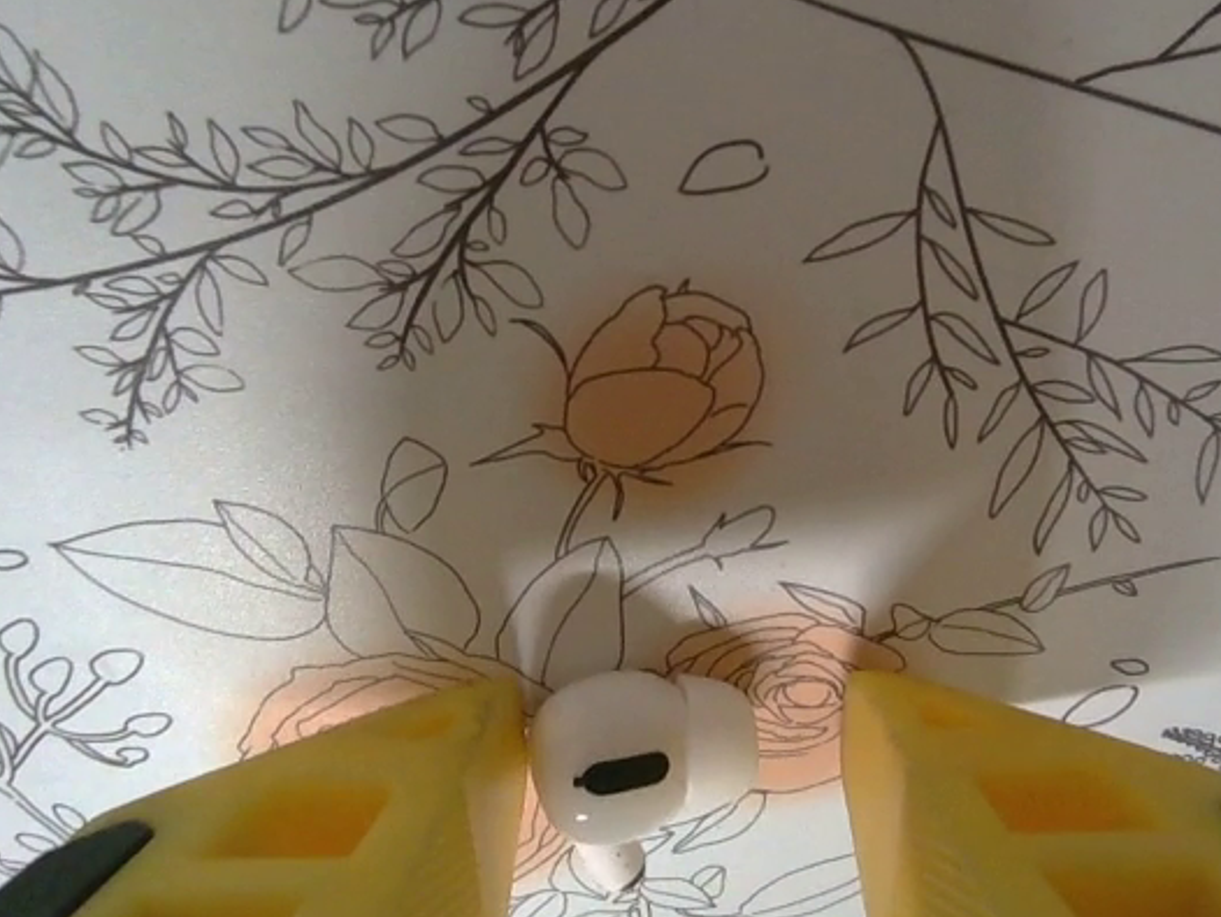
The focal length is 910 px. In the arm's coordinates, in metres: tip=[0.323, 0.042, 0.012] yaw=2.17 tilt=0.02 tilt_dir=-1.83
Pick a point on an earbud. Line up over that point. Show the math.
Earbud: at (637, 753)
Where the gripper would land: (684, 716)
Error right in the picture ≈ -0.004 m
Error up in the picture ≈ 0.001 m
Picture right, in the arm's axes = (cos(yaw), sin(yaw)) = (cos(2.17), sin(2.17)) = (-0.564, 0.826)
Picture up, in the arm's axes = (-sin(yaw), cos(yaw)) = (-0.826, -0.564)
Move = error right × picture right + error up × picture up = -0.004 × (-0.564, 0.826) + 0.001 × (-0.826, -0.564) = (0.001, -0.004) m
Target = tip + move = (0.323, 0.042) + (0.001, -0.004) = (0.324, 0.038) m
Length of the move = √(0.001² + (-0.004)²) = 0.004 m
Lined up already (within 0.02 m)? 0.004 < 0.02, so yes
